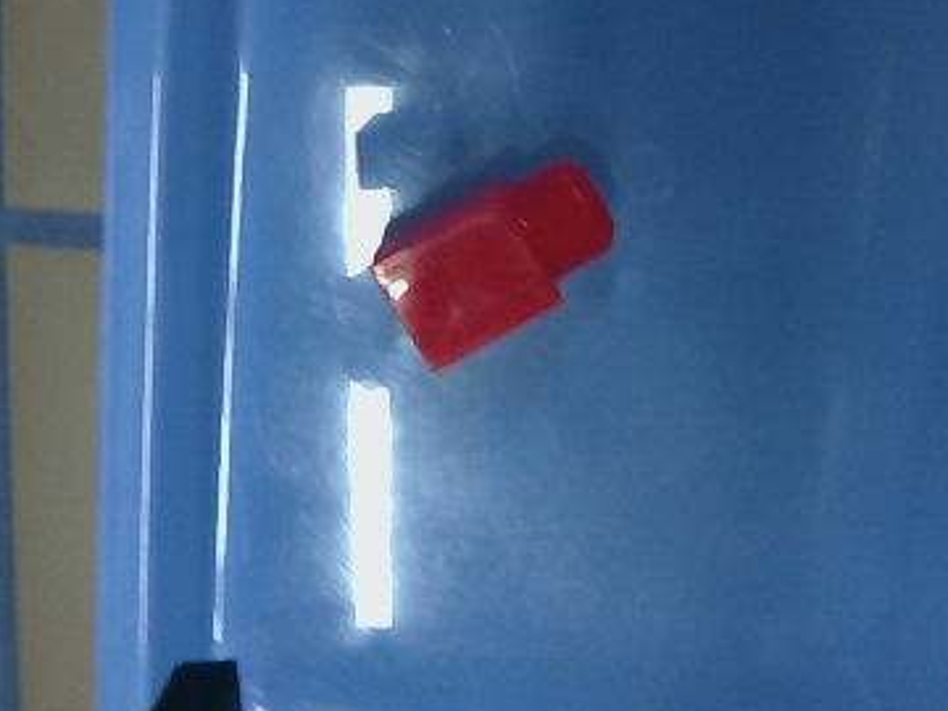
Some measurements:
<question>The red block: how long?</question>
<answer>57 mm.</answer>
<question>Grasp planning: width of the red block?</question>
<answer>34 mm.</answer>
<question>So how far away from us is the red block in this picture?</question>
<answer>292 mm.</answer>
